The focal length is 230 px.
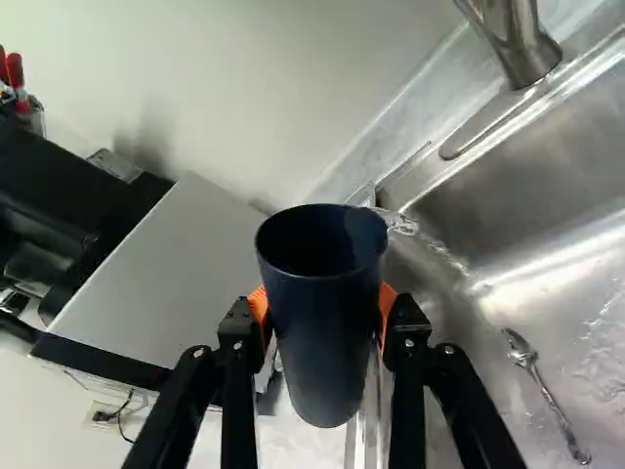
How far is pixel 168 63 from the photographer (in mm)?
407

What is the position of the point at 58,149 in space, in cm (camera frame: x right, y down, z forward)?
(-44.7, -16.0, 38.3)

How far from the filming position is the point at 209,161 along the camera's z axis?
54.6cm

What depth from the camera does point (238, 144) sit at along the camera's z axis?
1.649 feet

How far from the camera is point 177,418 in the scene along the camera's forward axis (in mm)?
91

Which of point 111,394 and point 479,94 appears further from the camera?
point 111,394

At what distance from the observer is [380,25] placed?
0.334m

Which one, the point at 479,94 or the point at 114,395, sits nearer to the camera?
the point at 479,94

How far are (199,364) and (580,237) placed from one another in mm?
478

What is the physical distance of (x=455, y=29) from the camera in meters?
0.317

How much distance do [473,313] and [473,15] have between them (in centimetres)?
39.7

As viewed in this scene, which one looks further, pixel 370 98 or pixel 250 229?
pixel 250 229

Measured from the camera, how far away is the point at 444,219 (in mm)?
368

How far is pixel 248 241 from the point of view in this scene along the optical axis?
0.482 meters

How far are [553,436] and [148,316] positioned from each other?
53.5cm

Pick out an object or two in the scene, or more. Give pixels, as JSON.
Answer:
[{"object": "dark blue cup", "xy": [328, 357]}]

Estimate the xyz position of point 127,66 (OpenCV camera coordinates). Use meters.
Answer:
(-0.356, -0.324, 0.417)

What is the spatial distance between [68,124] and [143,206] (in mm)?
340
